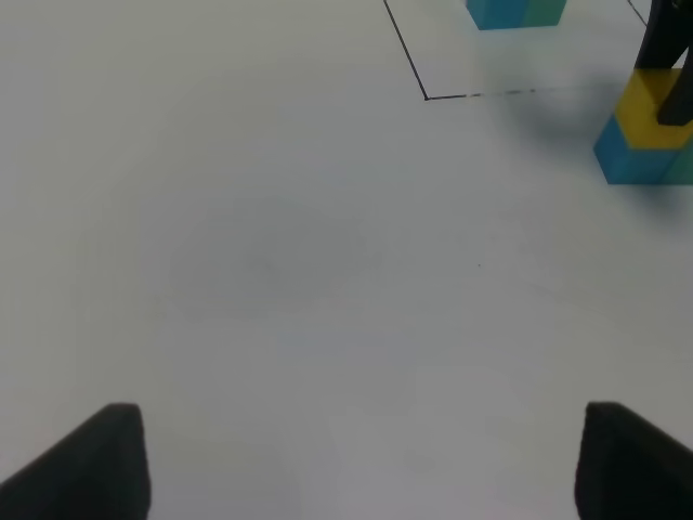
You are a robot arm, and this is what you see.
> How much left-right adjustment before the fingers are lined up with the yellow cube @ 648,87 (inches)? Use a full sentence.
The off-center distance of the yellow cube @ 648,87 from the gripper centerline is 8.0 in right.
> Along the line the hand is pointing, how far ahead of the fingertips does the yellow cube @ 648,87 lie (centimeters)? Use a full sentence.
Along the gripper's pointing direction, the yellow cube @ 648,87 lies ahead of the fingertips by 36.5 cm.
